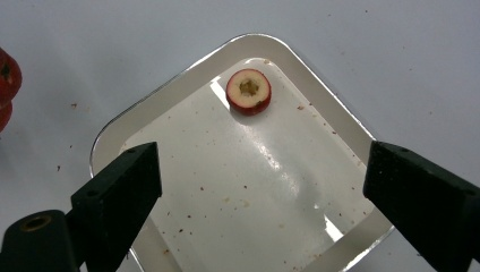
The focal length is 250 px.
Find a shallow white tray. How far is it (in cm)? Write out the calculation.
Location: (262, 209)
Endpoints: (137, 257), (349, 113)
Size in the image = √((349 − 137)² + (257 − 113)²) = 256 px
Actual size ≈ 15.1 cm
Distance = focal length × actual size ÷ size in the image = 250 × 15.1 ÷ 256 = 14.7 cm
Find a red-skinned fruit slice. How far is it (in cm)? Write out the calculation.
Location: (249, 88)
Endpoints: (249, 69), (249, 115)
Size in the image = 115 − 69 = 46 px
Actual size ≈ 2.9 cm
Distance = focal length × actual size ÷ size in the image = 250 × 2.9 ÷ 46 = 15.8 cm
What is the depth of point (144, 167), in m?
0.082
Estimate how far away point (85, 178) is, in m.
0.168
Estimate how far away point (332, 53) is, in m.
0.180
